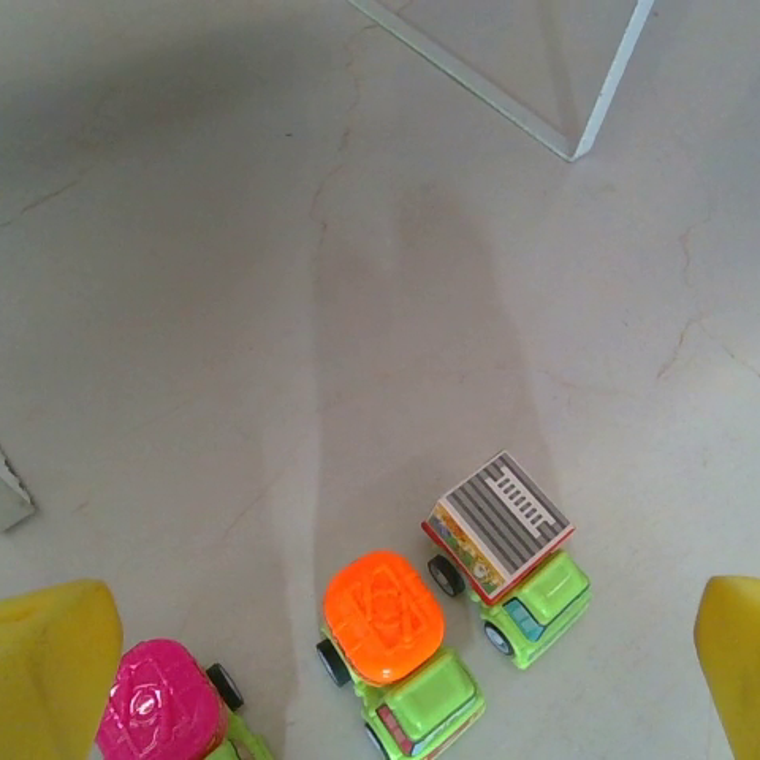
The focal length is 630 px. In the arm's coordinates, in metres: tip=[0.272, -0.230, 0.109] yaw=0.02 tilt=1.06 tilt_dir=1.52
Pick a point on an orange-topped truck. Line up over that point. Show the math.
Orange-topped truck: pixel (383, 626)
Where the gripper would land: (375, 679)
Gap right in the picture: about 0.001 m
Gap up in the picture: about 0.012 m
Picture right, in the arm's axes = (cos(yaw), sin(yaw)) = (cos(0.02), sin(0.02)) = (1.000, 0.020)
Picture up, in the arm's axes = (-sin(yaw), cos(yaw)) = (-0.020, 1.000)
Move = gap right * picture right + gap up * picture up = 0.001 * (1.000, 0.020) + 0.012 * (-0.020, 1.000) = (0.001, 0.012) m
Goal = tip + move = (0.272, -0.230) + (0.001, 0.012) = (0.273, -0.218) m
Distance to move = sqrt(0.001^2 + 0.012^2) = 0.012 m
Lined up to begin with (within 0.02 m)? 0.012 < 0.02, so yes
